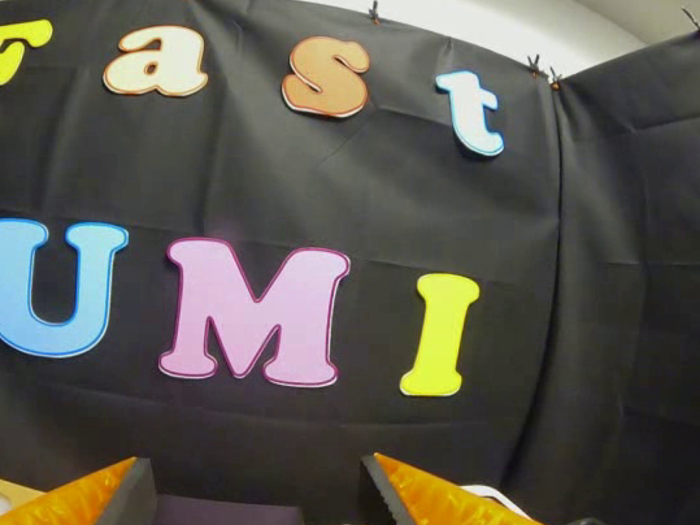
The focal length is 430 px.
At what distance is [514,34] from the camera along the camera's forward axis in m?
1.274

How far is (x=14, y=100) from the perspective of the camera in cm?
69.6

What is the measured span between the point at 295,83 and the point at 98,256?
0.626 metres

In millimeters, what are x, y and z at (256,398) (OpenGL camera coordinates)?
(-174, -302, -771)

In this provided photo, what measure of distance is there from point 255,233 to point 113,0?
0.865 meters

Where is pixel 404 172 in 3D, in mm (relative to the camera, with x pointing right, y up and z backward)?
(131, 236, -956)

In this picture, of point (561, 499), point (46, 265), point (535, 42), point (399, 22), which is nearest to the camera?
point (46, 265)

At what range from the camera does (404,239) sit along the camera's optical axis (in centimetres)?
92.0

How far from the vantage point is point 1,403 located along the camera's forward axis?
609 mm

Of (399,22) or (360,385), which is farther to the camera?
(399,22)

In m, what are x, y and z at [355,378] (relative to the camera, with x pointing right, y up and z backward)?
(0.017, -0.268, -0.835)

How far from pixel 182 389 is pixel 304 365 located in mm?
245

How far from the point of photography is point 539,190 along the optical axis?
109.2 centimetres

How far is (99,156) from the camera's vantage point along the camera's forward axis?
29.52 inches

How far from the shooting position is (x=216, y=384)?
754 mm

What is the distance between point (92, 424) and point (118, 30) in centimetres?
106.6

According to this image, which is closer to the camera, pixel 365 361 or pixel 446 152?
pixel 365 361

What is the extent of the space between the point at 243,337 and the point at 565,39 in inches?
71.26

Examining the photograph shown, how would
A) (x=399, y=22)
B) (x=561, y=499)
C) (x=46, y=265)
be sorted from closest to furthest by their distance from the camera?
(x=46, y=265)
(x=561, y=499)
(x=399, y=22)

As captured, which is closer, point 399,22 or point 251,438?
point 251,438

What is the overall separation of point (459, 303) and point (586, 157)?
0.675 metres

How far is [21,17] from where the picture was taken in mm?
716

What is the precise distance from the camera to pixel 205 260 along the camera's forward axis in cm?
78.4
